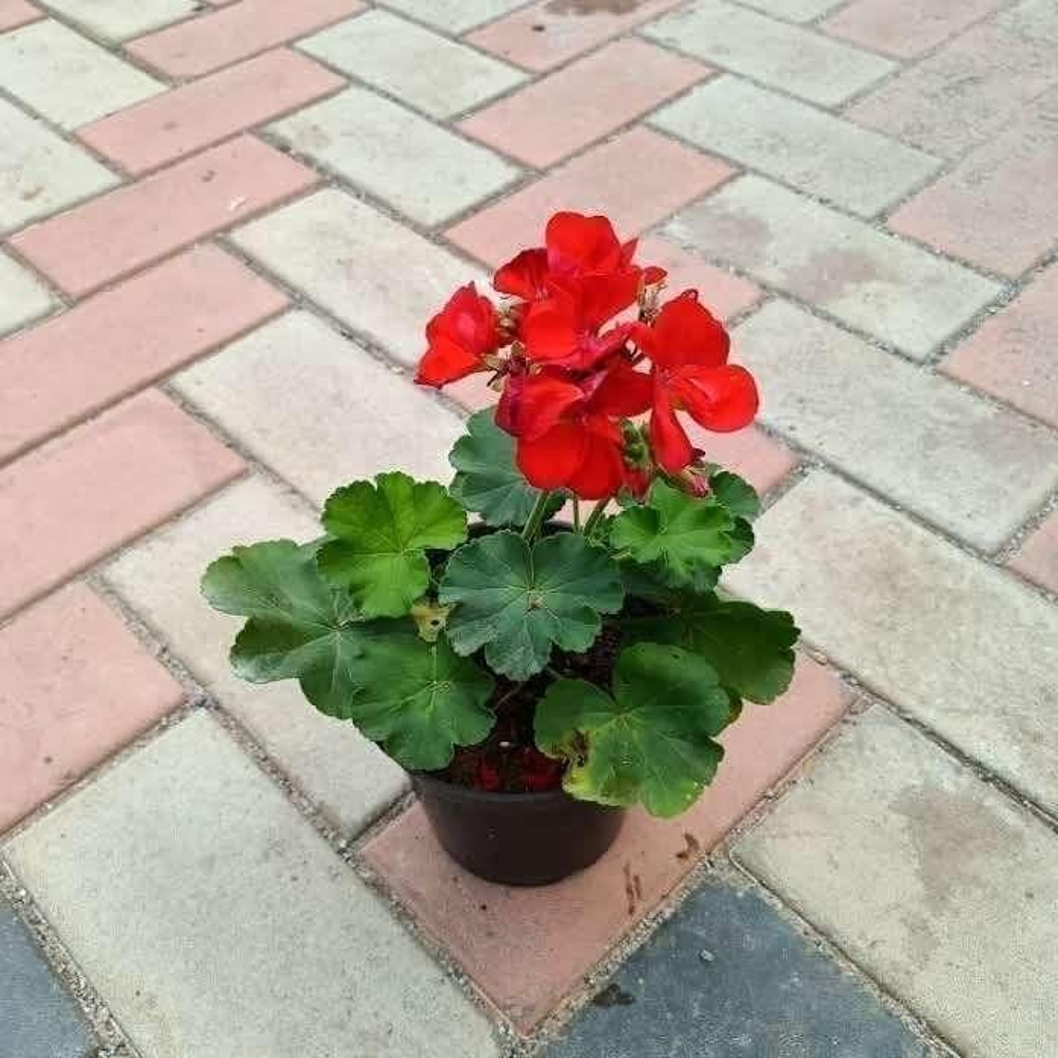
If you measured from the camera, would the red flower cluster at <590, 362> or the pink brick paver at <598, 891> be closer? red flower cluster
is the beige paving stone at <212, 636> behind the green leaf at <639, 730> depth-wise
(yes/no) yes
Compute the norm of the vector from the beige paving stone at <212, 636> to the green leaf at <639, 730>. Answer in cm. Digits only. 27.4
